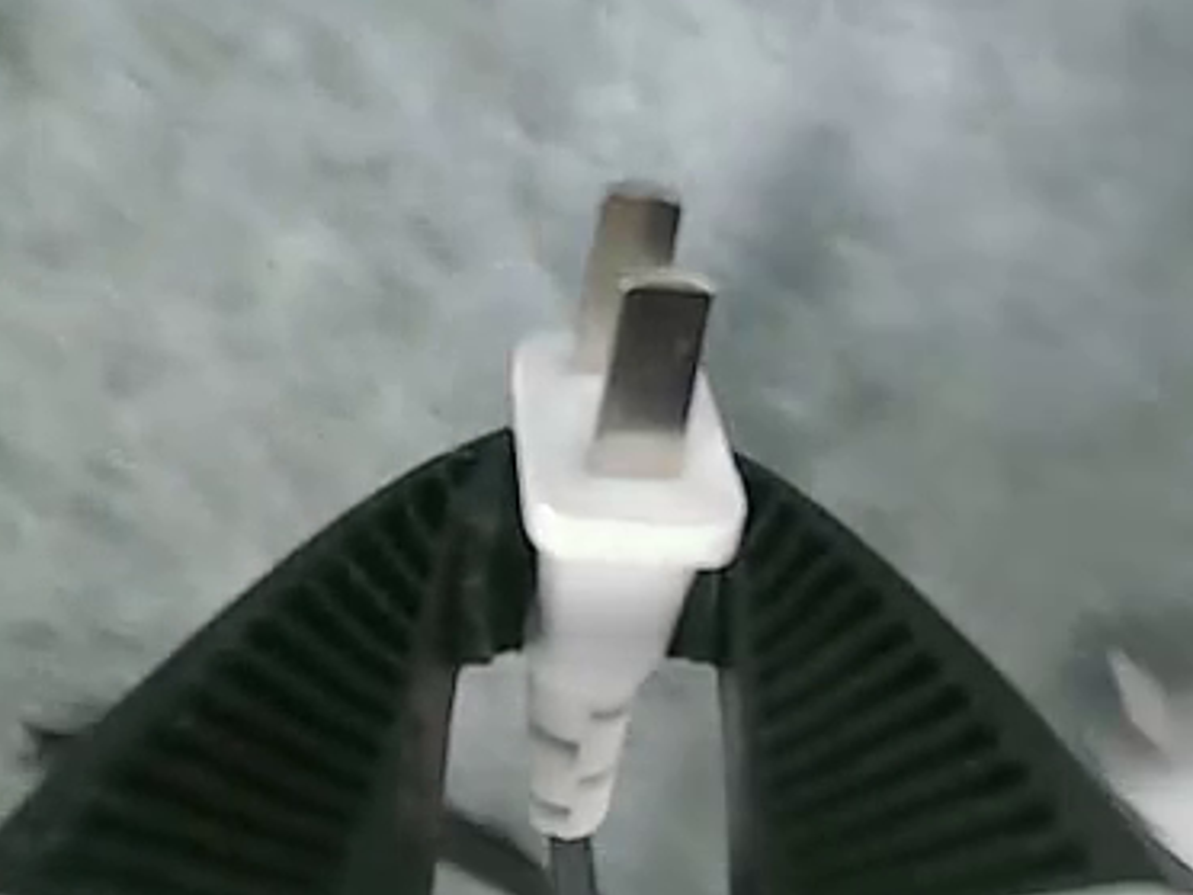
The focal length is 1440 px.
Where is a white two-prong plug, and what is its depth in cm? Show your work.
Position in the image: (633, 489)
Opposite edges: (524, 516), (745, 506)
Size in pixels = √((745 − 524)² + (516 − 506)²) = 221 px
Physical size ≈ 1.7 cm
Depth = focal length × physical size / size in pixels = 1440 × 1.7 / 221 = 11.1 cm
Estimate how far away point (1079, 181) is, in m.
0.15
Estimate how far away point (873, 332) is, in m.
0.15
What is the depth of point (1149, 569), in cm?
17.0
